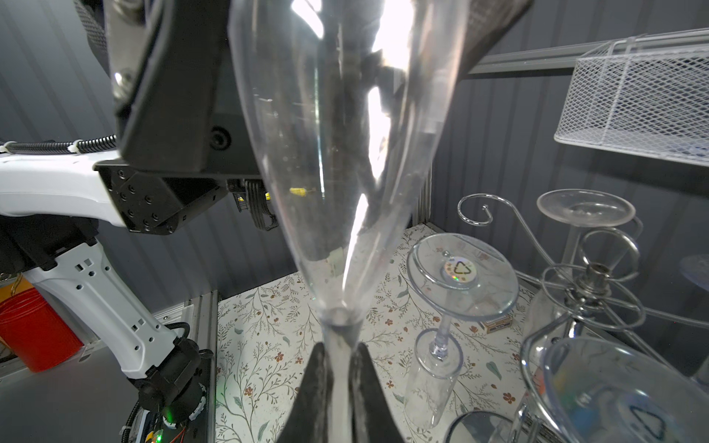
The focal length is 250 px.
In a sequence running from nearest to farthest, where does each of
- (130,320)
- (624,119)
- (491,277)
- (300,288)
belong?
(491,277), (624,119), (130,320), (300,288)

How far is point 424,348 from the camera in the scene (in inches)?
9.45

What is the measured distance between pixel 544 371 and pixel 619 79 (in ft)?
1.267

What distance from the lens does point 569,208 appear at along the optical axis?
25.1cm

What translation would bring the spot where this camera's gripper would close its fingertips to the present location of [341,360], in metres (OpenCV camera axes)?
(0.001, -0.006, -0.013)

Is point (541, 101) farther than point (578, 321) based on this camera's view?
Yes

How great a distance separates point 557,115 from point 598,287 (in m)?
0.455

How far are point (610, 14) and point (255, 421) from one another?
0.845 m

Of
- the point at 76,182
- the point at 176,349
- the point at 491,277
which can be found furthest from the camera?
the point at 176,349

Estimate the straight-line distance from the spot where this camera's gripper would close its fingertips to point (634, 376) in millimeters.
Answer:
133

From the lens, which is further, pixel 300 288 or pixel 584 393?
pixel 300 288

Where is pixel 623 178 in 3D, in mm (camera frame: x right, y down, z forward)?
(481, -60, 423)

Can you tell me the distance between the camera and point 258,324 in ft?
1.995

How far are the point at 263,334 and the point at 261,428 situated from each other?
18.6 centimetres

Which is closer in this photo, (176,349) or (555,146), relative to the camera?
(176,349)

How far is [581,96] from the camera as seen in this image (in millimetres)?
345

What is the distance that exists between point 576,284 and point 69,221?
53.5 centimetres

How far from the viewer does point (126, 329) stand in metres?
0.353

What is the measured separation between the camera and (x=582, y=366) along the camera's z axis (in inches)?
4.51

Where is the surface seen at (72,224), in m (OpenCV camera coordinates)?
(-0.343, 0.010, 0.317)

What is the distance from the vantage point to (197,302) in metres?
0.703

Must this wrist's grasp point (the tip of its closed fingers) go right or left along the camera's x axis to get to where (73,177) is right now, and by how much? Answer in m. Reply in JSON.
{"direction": "left", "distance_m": 0.222}

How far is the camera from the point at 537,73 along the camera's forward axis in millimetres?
491

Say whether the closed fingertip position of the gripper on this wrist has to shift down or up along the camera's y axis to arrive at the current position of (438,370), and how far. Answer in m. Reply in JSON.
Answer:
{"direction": "down", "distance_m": 0.082}

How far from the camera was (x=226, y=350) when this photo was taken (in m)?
0.558

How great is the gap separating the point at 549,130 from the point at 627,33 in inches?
6.23

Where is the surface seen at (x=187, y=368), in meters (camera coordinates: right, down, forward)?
(-0.256, 0.237, 0.412)
